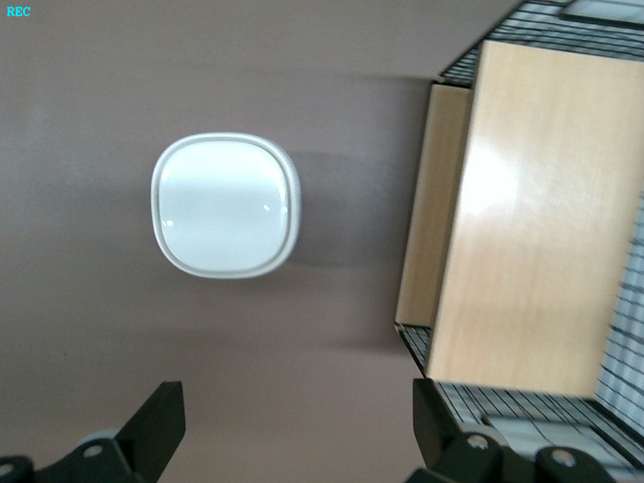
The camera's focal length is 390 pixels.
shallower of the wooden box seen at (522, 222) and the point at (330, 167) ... The wooden box seen at (522, 222).
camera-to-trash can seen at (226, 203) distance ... 0.344 metres.
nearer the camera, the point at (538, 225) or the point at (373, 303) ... The point at (538, 225).
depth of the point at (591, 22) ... 0.280 metres.
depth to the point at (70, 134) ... 0.466 metres.
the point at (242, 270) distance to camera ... 0.353 metres.
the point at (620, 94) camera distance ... 0.309 metres.
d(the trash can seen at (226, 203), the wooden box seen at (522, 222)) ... 0.254 metres.
